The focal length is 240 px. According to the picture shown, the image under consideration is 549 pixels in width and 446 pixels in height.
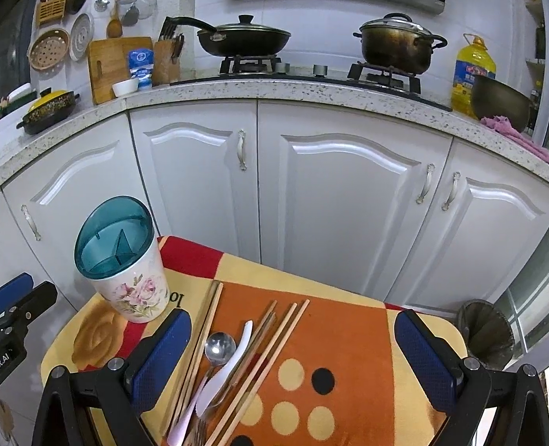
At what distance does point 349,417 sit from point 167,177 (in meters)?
0.782

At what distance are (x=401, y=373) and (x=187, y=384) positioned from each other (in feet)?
0.867

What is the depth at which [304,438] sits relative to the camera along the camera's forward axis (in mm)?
176

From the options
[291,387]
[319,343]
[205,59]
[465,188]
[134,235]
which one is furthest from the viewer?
[205,59]

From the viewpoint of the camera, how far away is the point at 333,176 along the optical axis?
1.821 ft

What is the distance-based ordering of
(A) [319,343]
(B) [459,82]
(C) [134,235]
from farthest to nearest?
(B) [459,82] > (C) [134,235] > (A) [319,343]

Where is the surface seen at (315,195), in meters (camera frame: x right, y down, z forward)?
(0.102, -0.070, 0.602)

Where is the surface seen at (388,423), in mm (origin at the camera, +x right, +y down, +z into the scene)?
(125, 223, 178)

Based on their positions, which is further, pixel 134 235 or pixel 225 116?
pixel 225 116

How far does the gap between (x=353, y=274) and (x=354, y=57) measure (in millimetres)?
862

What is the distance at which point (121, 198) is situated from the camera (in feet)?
0.949

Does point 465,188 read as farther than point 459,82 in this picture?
No

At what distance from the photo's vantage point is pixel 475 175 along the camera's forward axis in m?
0.411

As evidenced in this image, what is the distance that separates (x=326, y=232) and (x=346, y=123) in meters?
0.305

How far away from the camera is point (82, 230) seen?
253 millimetres

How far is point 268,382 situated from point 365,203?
0.466 metres

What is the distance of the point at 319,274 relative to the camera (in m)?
0.766

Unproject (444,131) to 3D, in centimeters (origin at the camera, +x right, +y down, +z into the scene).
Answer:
(33.9, -19.5, 37.6)

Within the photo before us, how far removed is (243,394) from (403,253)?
0.567 metres

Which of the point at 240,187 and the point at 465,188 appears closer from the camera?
the point at 465,188

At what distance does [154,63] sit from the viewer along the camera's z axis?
2.545ft

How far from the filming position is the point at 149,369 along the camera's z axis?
0.065 m

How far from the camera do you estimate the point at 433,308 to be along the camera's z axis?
2.257 ft
